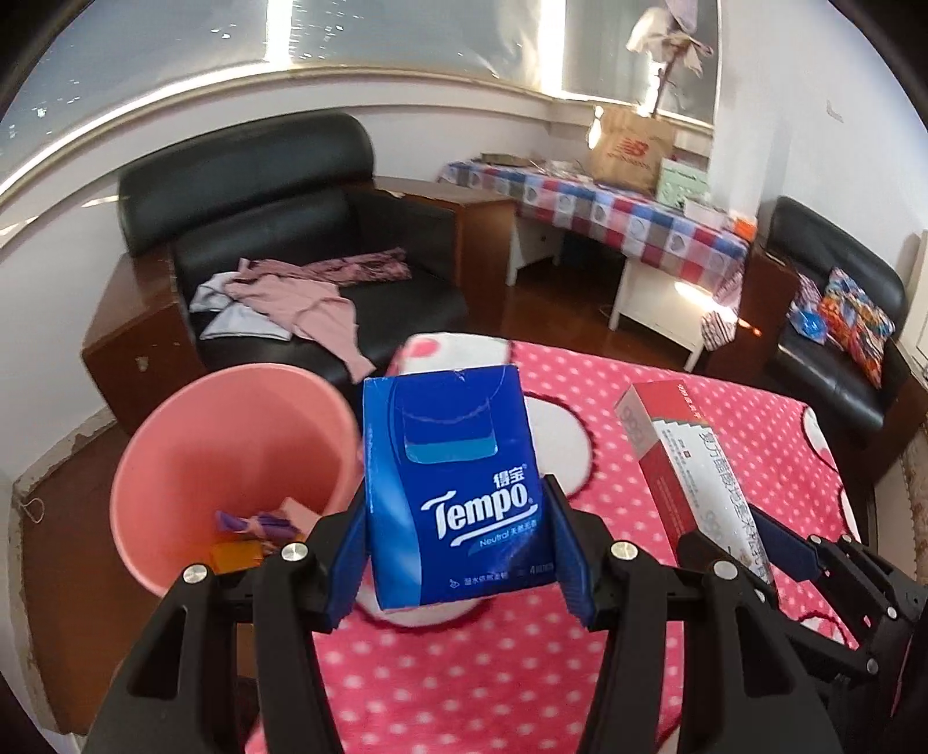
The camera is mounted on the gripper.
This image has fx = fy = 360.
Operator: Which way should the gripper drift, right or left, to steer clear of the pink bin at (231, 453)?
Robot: right
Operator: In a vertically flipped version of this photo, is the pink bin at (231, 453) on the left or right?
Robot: left
